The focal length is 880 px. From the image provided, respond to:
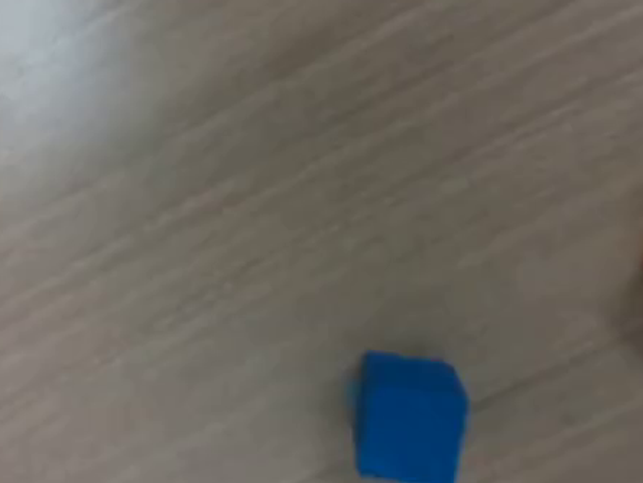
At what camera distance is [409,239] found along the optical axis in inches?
9.67

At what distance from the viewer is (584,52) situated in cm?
23.7

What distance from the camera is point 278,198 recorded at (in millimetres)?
243

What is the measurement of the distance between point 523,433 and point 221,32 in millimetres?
140

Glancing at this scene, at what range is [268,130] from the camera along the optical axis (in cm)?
24.0

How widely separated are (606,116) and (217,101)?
0.339 feet

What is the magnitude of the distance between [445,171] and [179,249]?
0.08 m

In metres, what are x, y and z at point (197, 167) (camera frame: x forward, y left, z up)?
(0.241, 0.034, 0.021)

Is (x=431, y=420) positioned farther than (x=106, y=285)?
No

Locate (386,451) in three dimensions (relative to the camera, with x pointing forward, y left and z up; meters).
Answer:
(0.225, -0.016, -0.053)

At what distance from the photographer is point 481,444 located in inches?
10.10

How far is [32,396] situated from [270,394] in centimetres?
6.9

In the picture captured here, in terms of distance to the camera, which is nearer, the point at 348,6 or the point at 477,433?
the point at 348,6

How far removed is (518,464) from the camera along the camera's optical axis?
0.26 metres

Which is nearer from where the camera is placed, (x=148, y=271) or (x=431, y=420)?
(x=431, y=420)

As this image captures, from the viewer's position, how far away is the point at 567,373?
0.829ft

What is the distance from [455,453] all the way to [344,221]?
0.221 ft

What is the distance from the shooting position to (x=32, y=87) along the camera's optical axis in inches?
9.32

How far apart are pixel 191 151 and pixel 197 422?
79mm

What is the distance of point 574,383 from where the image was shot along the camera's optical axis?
0.25m

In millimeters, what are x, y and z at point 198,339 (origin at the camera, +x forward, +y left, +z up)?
(250, 35, -28)
